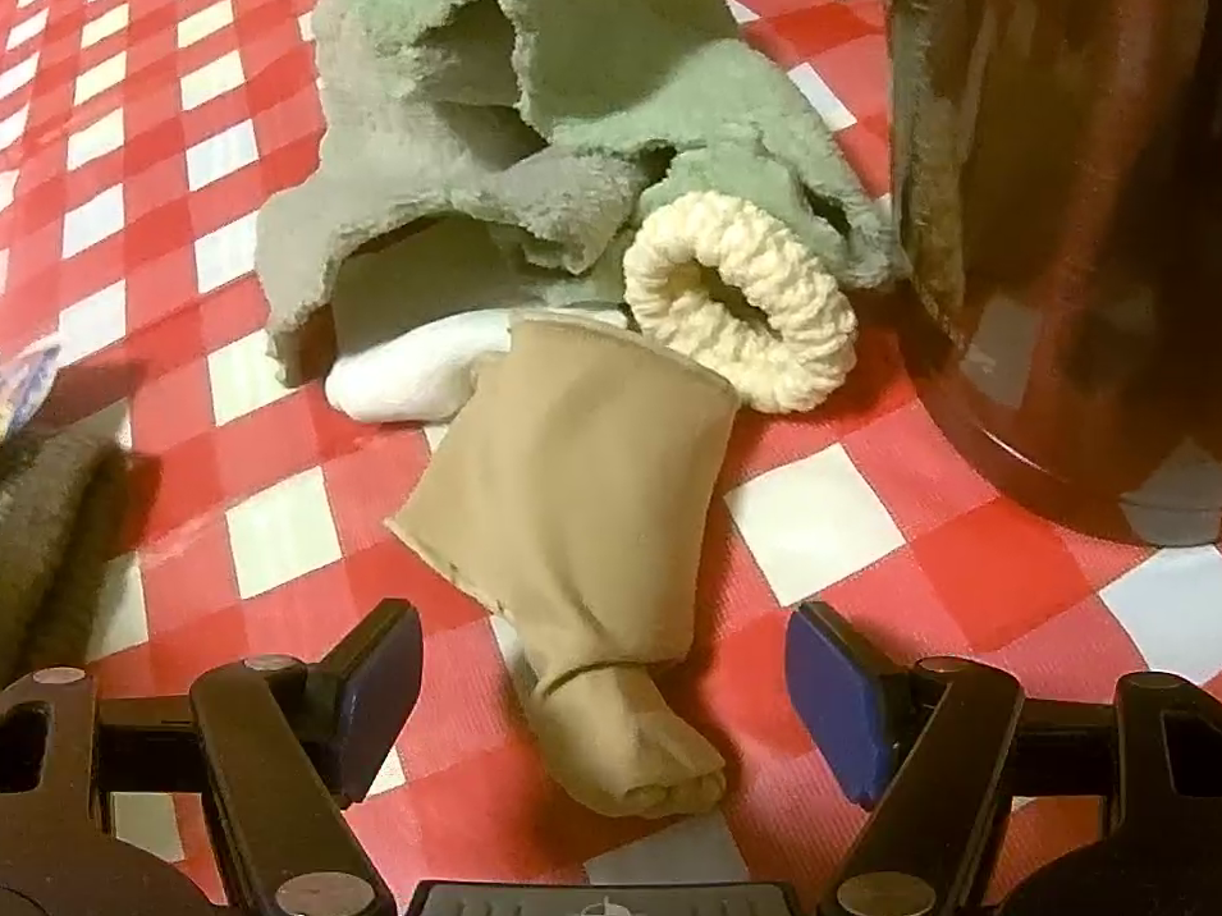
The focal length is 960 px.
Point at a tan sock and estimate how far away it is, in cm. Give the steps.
Pixel: (559, 502)
Edges: (553, 776), (569, 320)
Apparent size = sqrt((569 - 553)**2 + (776 - 320)**2) = 456 px
Physical size ~ 8.4 cm
Distance from the camera = focal length * physical size / apparent size = 960 * 8.4 / 456 = 17.7 cm
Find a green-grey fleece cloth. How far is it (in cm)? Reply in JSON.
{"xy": [539, 69], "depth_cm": 19.9}
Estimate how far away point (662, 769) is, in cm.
14.6
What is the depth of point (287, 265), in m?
0.23
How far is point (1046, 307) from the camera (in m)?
0.13
